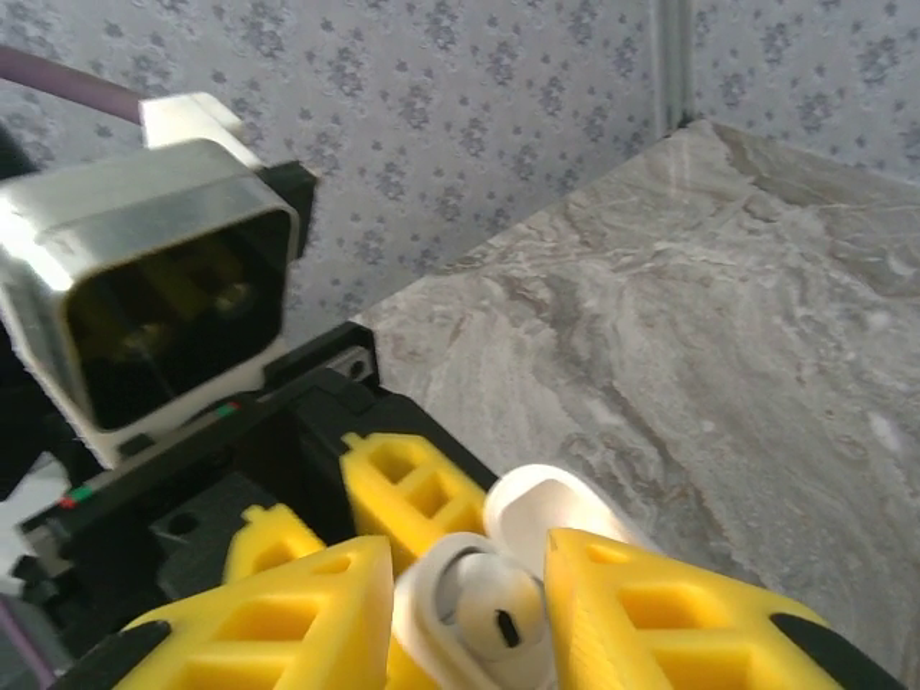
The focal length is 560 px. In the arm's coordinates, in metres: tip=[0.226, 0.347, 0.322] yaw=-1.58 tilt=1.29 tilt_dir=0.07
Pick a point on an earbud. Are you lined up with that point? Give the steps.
Earbud: pixel (495, 611)
Going straight down, the gripper lands at: (480, 579)
Error right in the picture ≈ 0.002 m
Error up in the picture ≈ -0.006 m
Picture right, in the arm's axes = (cos(yaw), sin(yaw)) = (cos(-1.58), sin(-1.58)) = (-0.009, -1.000)
Picture up, in the arm's axes = (-sin(yaw), cos(yaw)) = (1.000, -0.009)
Move = error right × picture right + error up × picture up = 0.002 × (-0.009, -1.000) + (-0.006) × (1.000, -0.009) = (-0.006, -0.002) m
Target = tip + move = (0.226, 0.347) + (-0.006, -0.002) = (0.220, 0.345) m
Distance to move = √((-0.006)² + (-0.002)²) = 0.006 m
Lined up (within 0.02 m)? 0.006 < 0.02, so yes
